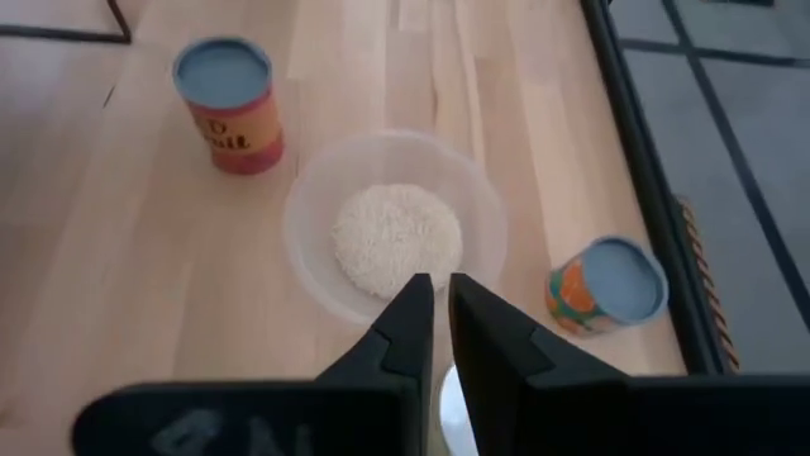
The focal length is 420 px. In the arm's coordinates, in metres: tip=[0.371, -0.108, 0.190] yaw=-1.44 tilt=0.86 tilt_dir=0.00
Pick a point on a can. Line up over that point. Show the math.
Can: at (223, 69)
Spot straight below the gripper: (377, 390)
Error right in the picture ≈ -0.121 m
Error up in the picture ≈ 0.195 m
Picture right, in the arm's axes = (cos(yaw), sin(yaw)) = (cos(-1.44), sin(-1.44)) = (0.130, -0.991)
Picture up, in the arm's axes = (-sin(yaw), cos(yaw)) = (0.991, 0.130)
Move = error right · picture right + error up · picture up = -0.121 · (0.130, -0.991) + 0.195 · (0.991, 0.130) = (0.178, 0.145) m
Target = tip + move = (0.371, -0.108) + (0.178, 0.145) = (0.549, 0.037) m
Distance to move = √(0.178² + 0.145²) = 0.230 m
Lined up before moving (within 0.02 m)? 0.230 ≥ 0.02, so no
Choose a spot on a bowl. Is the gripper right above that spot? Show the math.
Bowl: at (389, 157)
Spot straight below the gripper: (377, 390)
Error right in the picture ≈ 0.002 m
Error up in the picture ≈ 0.176 m
Picture right, in the arm's axes = (cos(yaw), sin(yaw)) = (cos(-1.44), sin(-1.44)) = (0.130, -0.991)
Picture up, in the arm's axes = (-sin(yaw), cos(yaw)) = (0.991, 0.130)
Move = error right · picture right + error up · picture up = 0.002 · (0.130, -0.991) + 0.176 · (0.991, 0.130) = (0.175, 0.021) m
Target = tip + move = (0.371, -0.108) + (0.175, 0.021) = (0.546, -0.087) m
Distance to move = √(0.175² + 0.021²) = 0.176 m
Lined up (within 0.02 m)? 0.176 ≥ 0.02, so no
